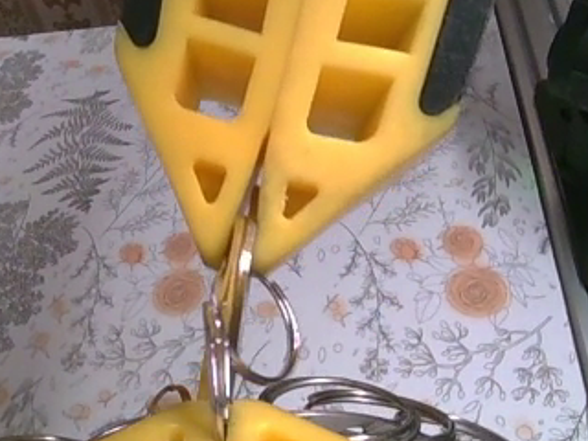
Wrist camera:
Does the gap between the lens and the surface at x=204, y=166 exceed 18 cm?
no
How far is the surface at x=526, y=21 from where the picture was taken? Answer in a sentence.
I'd estimate 65.5 cm.
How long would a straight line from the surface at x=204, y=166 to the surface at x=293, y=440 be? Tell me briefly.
Somewhere around 4.4 cm.
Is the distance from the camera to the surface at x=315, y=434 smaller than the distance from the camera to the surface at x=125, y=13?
yes
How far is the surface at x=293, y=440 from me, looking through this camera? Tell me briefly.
8.2 cm from the camera.
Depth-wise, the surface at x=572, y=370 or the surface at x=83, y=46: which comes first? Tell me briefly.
The surface at x=572, y=370, I think.
